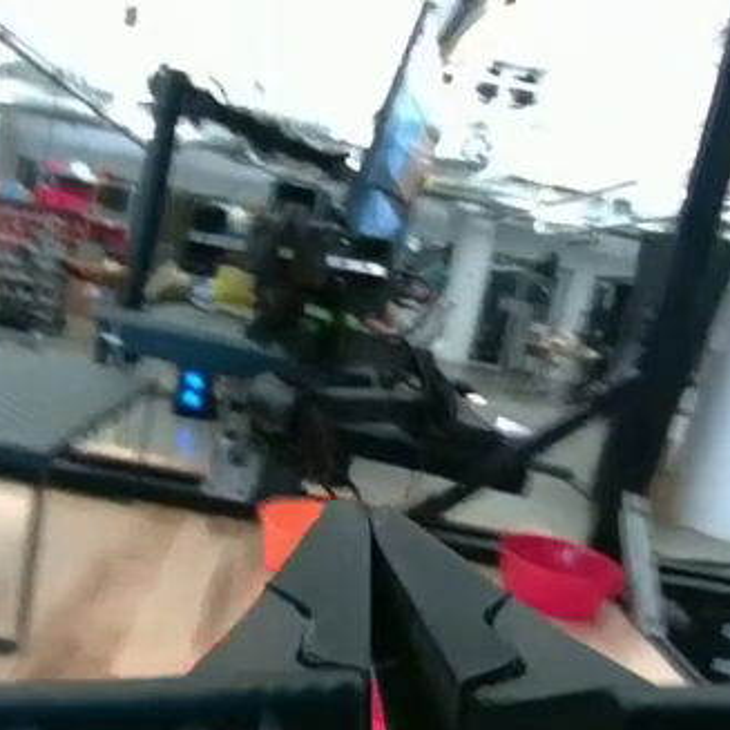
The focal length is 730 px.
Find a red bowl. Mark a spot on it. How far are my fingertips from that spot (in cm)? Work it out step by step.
Where the fingertips would meet: pixel (374, 535), depth ≈ 11.0 cm
Red bowl: pixel (561, 579), depth ≈ 63.8 cm
Ahead = object depth - fingertip depth = 63.8 - 11.0 = 52.8 cm
Right of the fingertips ≈ 21.4 cm
Down from the fingertips ≈ 13.2 cm
Straight-line distance = √(ahead² + right² + down²) = √(52.8² + 21.4² + 13.2²) = 58.5 cm
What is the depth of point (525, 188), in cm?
358.5
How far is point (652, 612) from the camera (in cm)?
65.7
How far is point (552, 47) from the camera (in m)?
3.384
